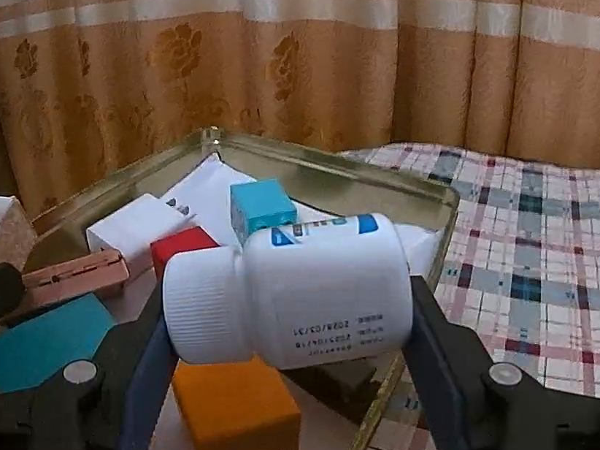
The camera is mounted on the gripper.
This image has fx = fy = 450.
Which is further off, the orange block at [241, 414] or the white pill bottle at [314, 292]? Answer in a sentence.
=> Of the orange block at [241, 414] and the white pill bottle at [314, 292], the one sitting further away is the orange block.
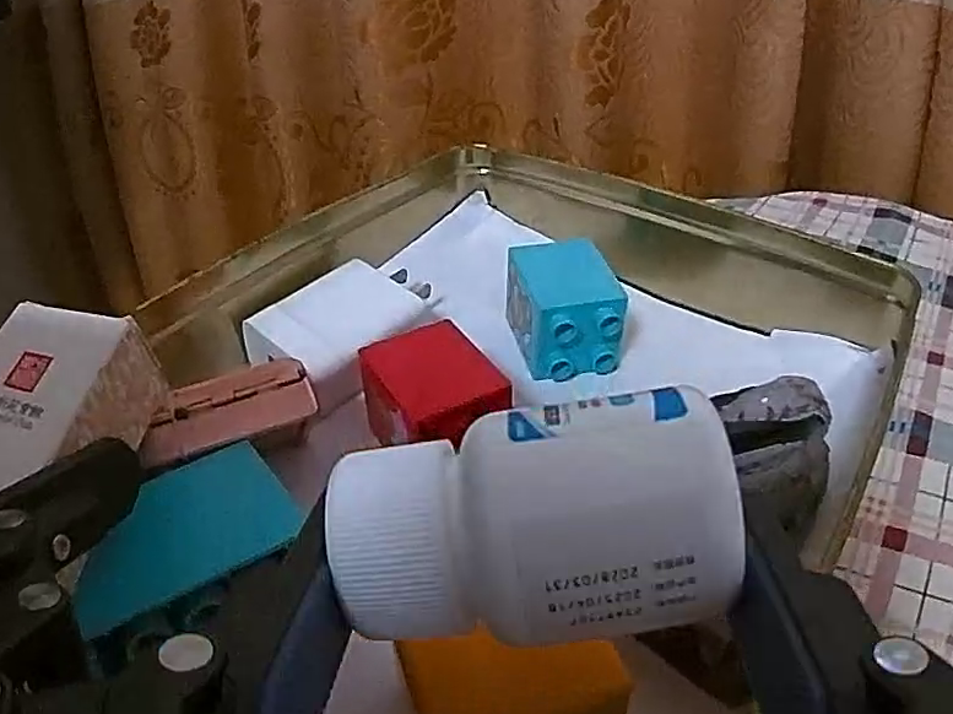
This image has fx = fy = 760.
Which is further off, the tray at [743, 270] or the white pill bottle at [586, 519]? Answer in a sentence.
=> Of the tray at [743, 270] and the white pill bottle at [586, 519], the one sitting further away is the tray.
